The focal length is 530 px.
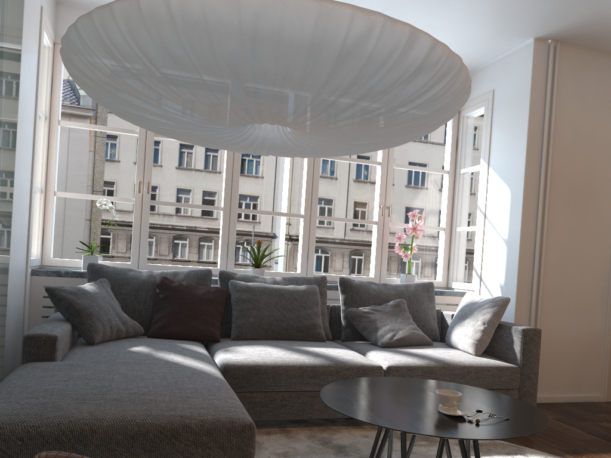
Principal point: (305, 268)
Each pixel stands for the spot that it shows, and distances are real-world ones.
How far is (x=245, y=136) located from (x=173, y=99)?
0.49 meters

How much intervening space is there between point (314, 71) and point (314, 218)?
10.1 feet

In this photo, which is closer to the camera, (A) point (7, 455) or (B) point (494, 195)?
(A) point (7, 455)

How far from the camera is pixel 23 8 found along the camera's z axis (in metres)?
2.98

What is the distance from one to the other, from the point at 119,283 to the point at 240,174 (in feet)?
183

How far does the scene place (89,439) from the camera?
1.70 m

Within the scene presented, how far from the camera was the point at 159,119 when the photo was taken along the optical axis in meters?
1.90

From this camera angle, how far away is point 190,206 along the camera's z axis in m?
4.24

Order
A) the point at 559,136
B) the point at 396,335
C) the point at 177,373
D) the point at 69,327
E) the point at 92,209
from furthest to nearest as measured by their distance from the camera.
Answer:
the point at 92,209 → the point at 559,136 → the point at 396,335 → the point at 69,327 → the point at 177,373

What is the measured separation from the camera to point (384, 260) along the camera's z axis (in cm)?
474

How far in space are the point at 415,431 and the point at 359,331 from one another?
6.86 feet

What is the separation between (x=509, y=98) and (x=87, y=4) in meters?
3.33

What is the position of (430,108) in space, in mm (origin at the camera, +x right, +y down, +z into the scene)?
(416, -534, 1755)

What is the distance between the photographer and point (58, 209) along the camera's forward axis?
56.5 m

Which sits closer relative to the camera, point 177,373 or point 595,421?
point 177,373

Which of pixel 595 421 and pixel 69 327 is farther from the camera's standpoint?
pixel 595 421

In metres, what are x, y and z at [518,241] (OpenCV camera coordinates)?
(1.63, -0.21, 4.04)

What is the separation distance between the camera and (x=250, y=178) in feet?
190

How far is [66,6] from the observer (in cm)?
392

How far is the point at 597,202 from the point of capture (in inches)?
167

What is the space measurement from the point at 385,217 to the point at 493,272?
105cm

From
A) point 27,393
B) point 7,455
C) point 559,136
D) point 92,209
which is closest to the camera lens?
point 7,455

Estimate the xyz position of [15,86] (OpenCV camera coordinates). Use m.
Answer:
(-1.60, -1.01, 2.91)
